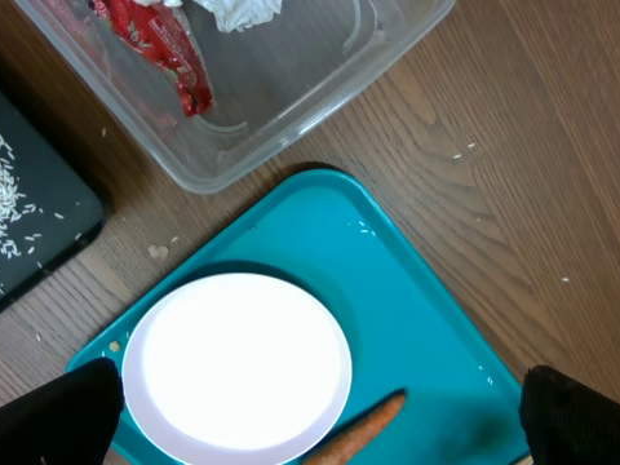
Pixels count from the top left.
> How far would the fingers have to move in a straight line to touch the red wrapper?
roughly 25.5 centimeters
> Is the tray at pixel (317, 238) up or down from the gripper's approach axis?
down
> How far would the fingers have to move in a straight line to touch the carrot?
roughly 32.6 centimeters
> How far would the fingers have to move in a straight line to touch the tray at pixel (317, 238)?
roughly 25.3 centimeters
